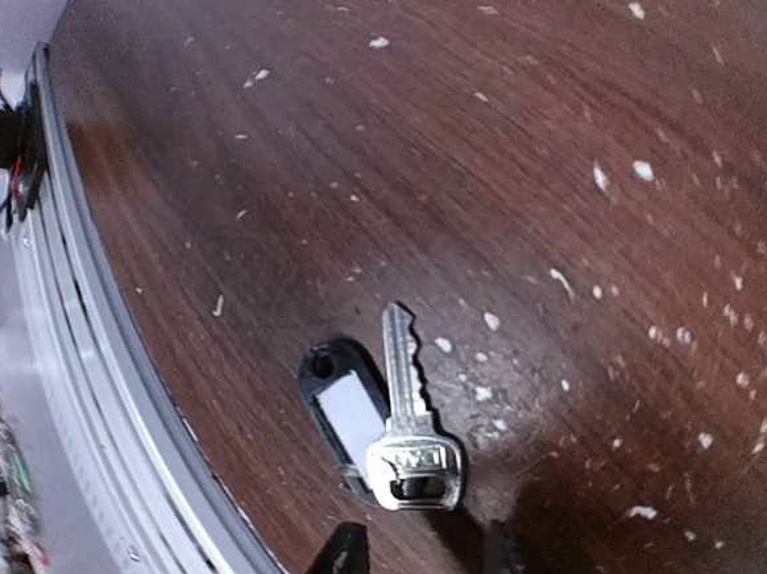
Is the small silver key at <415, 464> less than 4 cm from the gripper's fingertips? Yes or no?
yes
